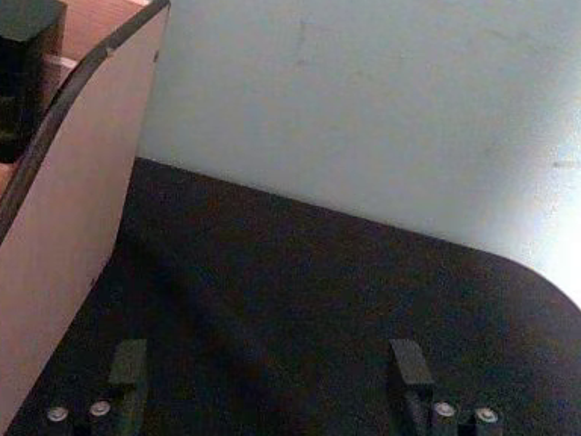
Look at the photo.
Need depth of the spot at (58,397) from the camera. I need it in millimeters. Digits only.
Answer:
233
Find the distance between the spot at (139,193) and the camera. I need it in millimeters. Digits only.
Answer:
351
Please tell me the depth of the spot at (425,202) as seen from the camera. I need it in millimeters. Digits only.
Answer:
415
What's the z-distance of the spot at (205,79) from the camera? I need it in millimeters. Digits only.
Answer:
361
Give the depth of the spot at (58,355) relative to the camera. I need it in millimeters. Digits only.
Answer:
249
